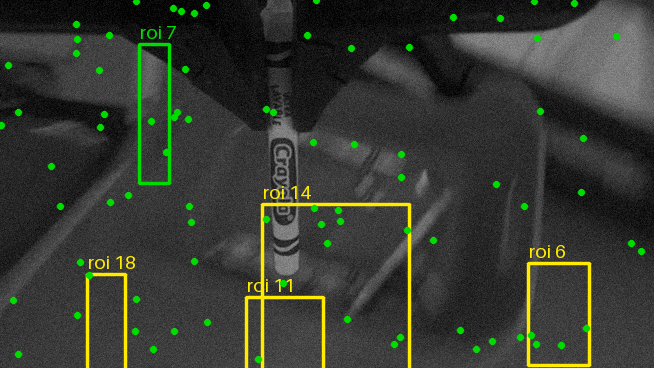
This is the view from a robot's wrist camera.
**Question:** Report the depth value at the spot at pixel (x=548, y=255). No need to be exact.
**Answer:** 246 mm

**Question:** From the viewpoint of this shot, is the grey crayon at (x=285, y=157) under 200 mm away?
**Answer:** yes

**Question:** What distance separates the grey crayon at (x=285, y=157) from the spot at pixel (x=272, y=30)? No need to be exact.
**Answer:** 33 mm

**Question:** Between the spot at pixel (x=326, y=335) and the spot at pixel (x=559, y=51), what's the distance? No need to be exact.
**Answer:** 274 mm

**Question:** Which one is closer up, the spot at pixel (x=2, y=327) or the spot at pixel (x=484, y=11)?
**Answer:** the spot at pixel (x=484, y=11)

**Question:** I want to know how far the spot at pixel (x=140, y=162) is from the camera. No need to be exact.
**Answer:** 289 mm

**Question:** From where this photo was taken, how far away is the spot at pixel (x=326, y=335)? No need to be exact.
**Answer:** 233 mm

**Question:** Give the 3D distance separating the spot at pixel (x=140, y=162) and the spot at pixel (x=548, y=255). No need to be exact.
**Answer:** 294 mm

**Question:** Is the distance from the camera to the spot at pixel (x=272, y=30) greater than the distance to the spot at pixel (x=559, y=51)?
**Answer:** no

